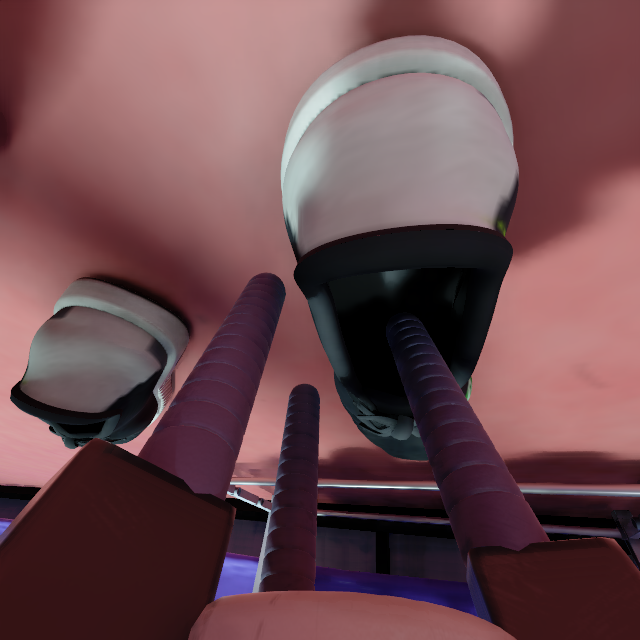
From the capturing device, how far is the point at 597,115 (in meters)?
0.111

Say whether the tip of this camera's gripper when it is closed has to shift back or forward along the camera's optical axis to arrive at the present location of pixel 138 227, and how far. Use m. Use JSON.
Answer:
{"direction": "forward", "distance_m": 0.036}

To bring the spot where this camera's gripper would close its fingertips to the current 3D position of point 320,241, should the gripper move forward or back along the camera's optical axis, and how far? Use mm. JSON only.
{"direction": "back", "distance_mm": 71}

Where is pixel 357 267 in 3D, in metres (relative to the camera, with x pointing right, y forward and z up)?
(0.008, 0.061, 0.011)

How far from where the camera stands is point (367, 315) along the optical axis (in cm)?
17.1

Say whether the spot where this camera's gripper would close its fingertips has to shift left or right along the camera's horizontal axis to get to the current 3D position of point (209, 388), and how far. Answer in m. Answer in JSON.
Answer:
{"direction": "left", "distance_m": 0.025}

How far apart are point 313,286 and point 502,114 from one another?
8.9 cm

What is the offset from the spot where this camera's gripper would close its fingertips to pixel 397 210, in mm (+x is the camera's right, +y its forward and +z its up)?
(15, -78, 32)

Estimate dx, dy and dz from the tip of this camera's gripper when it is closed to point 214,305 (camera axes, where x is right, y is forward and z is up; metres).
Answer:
(-0.086, 0.080, 0.019)

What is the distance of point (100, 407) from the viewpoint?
18.7cm

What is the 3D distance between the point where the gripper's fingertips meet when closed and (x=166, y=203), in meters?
0.121

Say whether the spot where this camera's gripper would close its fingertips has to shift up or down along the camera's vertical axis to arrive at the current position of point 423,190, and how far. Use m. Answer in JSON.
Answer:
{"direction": "up", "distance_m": 0.038}

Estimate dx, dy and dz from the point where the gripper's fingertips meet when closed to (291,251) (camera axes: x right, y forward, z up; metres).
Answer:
(-0.020, 0.034, 0.051)

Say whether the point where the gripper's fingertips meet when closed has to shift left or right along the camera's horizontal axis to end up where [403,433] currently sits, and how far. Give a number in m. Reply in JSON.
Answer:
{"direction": "right", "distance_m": 0.037}

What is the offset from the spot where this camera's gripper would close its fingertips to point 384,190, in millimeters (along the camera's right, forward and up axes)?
(13, -74, 39)

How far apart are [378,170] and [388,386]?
0.198m

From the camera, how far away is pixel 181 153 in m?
0.141

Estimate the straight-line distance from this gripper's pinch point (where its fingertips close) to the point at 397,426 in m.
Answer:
0.056

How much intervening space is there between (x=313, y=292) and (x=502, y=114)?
3.47 inches

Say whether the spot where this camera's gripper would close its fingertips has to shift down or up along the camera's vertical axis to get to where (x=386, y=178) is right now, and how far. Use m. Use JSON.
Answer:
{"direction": "up", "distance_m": 0.042}
